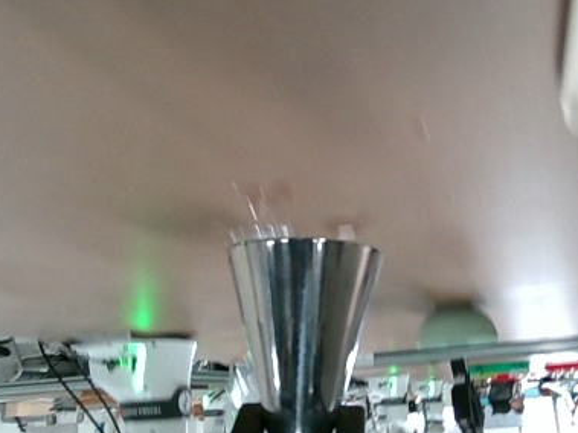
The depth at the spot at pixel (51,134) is 31.2 centimetres.
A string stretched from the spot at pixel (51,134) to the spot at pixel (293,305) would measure 22.2 centimetres.
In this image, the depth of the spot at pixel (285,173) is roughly 37.1 centimetres.
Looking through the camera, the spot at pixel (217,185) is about 38.8 centimetres away.
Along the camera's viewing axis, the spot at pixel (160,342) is 107.2 centimetres out.
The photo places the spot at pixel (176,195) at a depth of 40.4 centimetres.
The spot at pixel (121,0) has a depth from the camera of 21.5 centimetres.
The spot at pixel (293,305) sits 13.8 centimetres from the camera.
